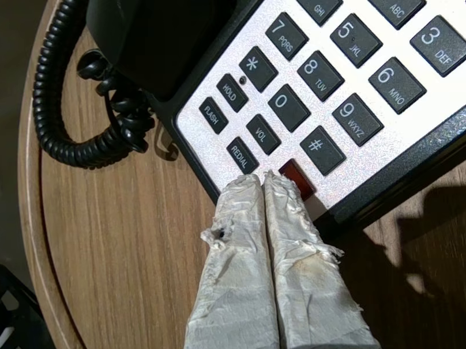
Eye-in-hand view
the keypad at (316, 71) depth (from camera)	13cm
dist the black phone handset at (134, 25) to the keypad at (316, 71)	7cm
